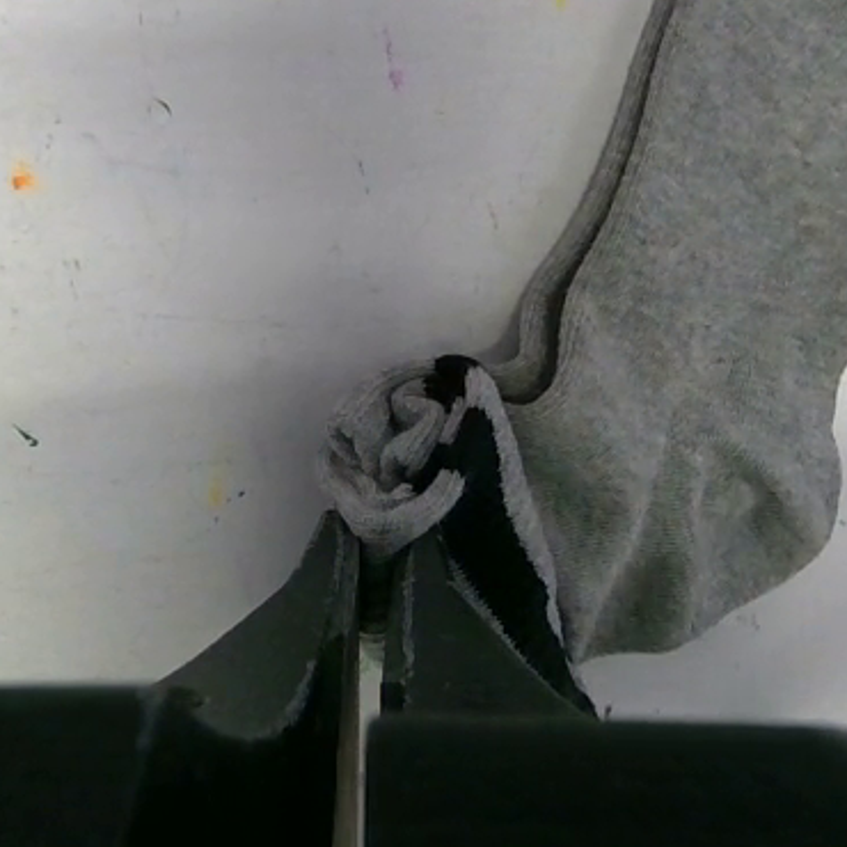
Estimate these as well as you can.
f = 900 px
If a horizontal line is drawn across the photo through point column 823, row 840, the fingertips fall above it.
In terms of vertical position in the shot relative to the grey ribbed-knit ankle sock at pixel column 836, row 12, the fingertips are further down.
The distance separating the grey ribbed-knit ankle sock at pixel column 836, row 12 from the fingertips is 126 mm.
